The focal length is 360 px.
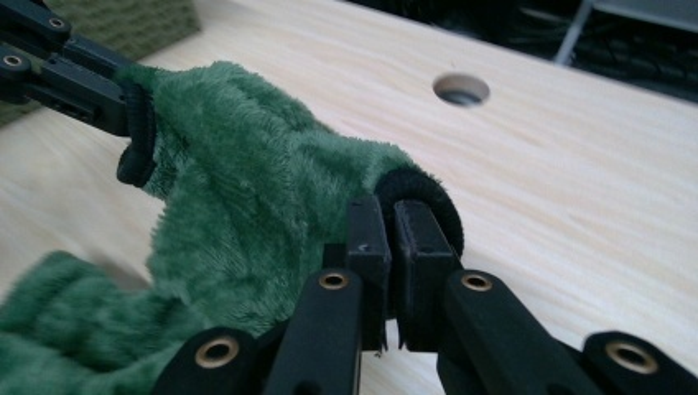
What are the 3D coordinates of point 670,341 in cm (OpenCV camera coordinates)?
(16.4, 7.2, 18.0)

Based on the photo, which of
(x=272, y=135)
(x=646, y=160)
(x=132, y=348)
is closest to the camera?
(x=272, y=135)

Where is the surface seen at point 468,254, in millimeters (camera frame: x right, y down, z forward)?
(73, 33, 214)

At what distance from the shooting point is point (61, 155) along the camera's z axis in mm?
282

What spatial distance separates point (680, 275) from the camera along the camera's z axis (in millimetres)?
201

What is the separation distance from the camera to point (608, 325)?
7.33 inches

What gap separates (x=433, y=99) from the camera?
305mm

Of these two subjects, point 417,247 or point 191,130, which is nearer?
point 417,247

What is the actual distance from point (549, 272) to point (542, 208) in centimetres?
4.7

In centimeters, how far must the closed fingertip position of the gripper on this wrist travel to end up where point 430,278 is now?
3.9

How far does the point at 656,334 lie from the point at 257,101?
0.227m

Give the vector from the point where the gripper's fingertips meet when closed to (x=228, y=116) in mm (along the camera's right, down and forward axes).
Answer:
(-58, -42, 34)

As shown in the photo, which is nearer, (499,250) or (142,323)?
(142,323)

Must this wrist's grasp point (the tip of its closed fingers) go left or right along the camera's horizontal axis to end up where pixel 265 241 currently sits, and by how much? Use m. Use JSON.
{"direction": "left", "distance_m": 0.044}

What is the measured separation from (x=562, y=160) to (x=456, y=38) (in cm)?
17.8

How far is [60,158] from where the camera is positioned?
0.919 ft

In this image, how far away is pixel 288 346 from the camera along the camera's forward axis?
5.4cm

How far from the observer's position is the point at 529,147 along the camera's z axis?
266mm

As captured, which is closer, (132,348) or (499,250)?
(132,348)

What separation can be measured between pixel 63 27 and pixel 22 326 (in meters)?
0.138

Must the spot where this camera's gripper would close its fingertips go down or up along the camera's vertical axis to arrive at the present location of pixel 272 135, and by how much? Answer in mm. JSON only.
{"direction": "up", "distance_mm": 34}

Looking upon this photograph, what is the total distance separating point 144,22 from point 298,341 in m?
0.402

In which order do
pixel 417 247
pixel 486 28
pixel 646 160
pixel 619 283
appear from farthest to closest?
pixel 486 28 → pixel 646 160 → pixel 619 283 → pixel 417 247

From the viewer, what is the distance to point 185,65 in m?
0.355

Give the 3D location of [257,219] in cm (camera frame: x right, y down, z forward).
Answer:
(-3.9, 0.9, 15.4)

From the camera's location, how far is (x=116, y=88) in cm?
14.4

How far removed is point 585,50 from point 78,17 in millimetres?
1750
